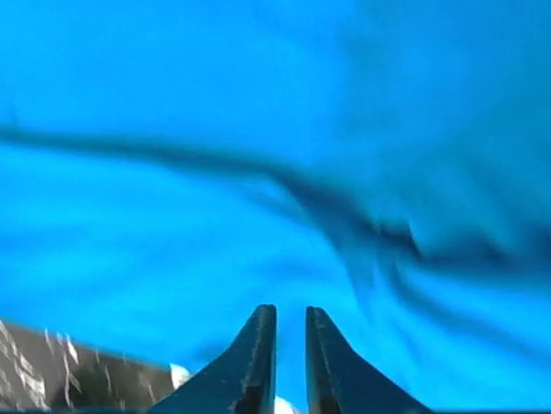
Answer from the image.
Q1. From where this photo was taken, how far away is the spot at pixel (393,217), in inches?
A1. The camera is 7.0 in from the spot at pixel (393,217).

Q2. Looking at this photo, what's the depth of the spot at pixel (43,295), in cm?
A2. 31.0 cm from the camera.

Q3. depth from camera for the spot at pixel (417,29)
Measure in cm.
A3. The camera is 14.3 cm from the spot at pixel (417,29).

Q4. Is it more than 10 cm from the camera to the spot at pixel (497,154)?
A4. Yes

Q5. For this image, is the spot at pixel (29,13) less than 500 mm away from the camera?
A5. Yes

